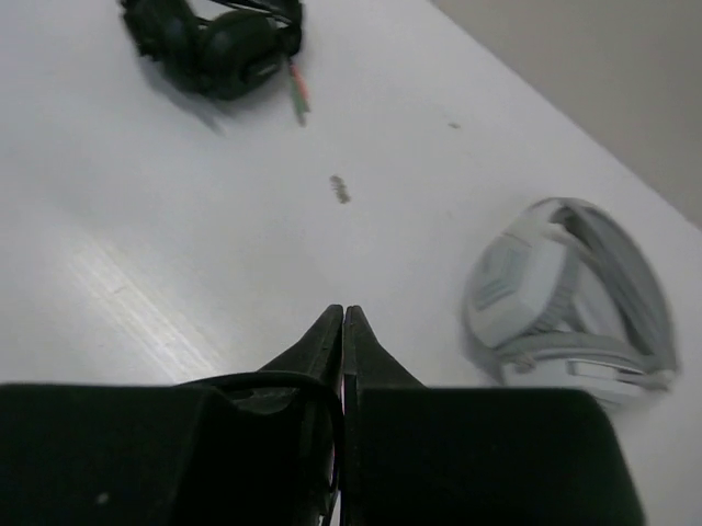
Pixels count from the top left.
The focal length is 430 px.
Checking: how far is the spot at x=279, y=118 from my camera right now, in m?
0.423 m

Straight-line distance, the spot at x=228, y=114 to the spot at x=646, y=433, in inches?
19.4 in

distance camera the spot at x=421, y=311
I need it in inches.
15.1 in

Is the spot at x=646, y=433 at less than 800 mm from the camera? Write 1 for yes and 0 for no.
1

